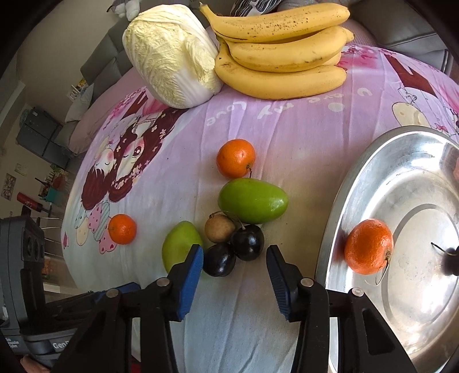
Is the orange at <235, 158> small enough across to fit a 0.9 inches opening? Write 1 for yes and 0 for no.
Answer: 0
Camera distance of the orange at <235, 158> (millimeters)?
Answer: 143 millimeters
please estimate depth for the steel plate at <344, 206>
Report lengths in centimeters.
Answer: 9.3 centimeters
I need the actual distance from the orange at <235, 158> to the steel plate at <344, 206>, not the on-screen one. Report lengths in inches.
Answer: 3.6 inches
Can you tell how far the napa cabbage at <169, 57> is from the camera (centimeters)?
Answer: 13.4 centimeters
